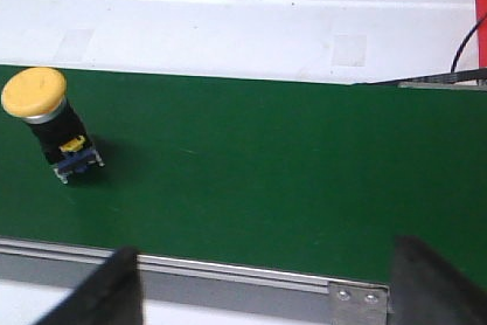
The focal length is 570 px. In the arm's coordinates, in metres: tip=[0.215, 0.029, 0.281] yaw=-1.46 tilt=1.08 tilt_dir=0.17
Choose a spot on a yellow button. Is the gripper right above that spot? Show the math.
Yellow button: pixel (34, 94)
Going straight down, the gripper lands: below the picture
Gap right in the picture: about -0.148 m
Gap up in the picture: about 0.181 m
Picture right, in the arm's axes = (cos(yaw), sin(yaw)) = (cos(-1.46), sin(-1.46)) = (0.111, -0.994)
Picture up, in the arm's axes = (-sin(yaw), cos(yaw)) = (0.994, 0.111)
Move = gap right * picture right + gap up * picture up = -0.148 * (0.111, -0.994) + 0.181 * (0.994, 0.111) = (0.163, 0.167) m
New position = tip + move = (0.215, 0.029) + (0.163, 0.167) = (0.378, 0.196) m
Distance to move = sqrt(0.163^2 + 0.167^2) = 0.233 m
Lined up (within 0.02 m)? 0.233 >= 0.02, so no
